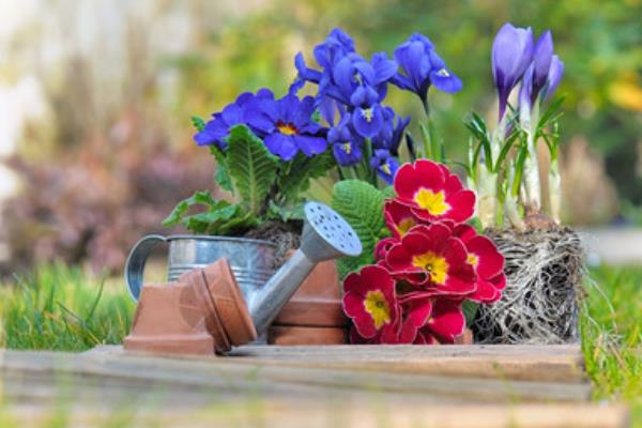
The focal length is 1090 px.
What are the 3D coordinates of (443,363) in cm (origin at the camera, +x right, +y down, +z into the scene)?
(19, 24, 173)

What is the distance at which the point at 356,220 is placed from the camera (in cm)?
233

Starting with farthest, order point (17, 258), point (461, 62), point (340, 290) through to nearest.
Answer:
1. point (461, 62)
2. point (17, 258)
3. point (340, 290)

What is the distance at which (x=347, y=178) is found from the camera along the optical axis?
8.37ft

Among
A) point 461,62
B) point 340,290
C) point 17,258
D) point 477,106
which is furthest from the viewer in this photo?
point 477,106

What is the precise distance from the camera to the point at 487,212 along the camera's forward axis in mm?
2469

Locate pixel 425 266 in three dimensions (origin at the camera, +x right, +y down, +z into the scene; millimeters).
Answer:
(214, 108, 2227)

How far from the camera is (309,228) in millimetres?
2014

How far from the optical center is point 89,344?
241cm

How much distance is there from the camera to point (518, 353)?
189cm

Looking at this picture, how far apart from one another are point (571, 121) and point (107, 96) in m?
3.96

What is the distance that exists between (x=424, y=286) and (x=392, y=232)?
0.16 m

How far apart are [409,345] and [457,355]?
25 cm

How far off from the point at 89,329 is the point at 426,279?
0.80 metres

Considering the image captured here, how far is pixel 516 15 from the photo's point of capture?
24.3 ft

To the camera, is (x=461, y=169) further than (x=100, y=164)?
Yes

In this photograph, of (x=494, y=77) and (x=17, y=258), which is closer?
(x=494, y=77)

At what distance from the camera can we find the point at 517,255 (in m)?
2.33

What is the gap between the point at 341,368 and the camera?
1.67 metres

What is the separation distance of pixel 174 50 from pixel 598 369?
6363 millimetres

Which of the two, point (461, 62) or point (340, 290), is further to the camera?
point (461, 62)

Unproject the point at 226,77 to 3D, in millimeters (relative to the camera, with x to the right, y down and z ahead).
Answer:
(-693, -998, 7953)

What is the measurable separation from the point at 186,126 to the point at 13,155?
1910mm
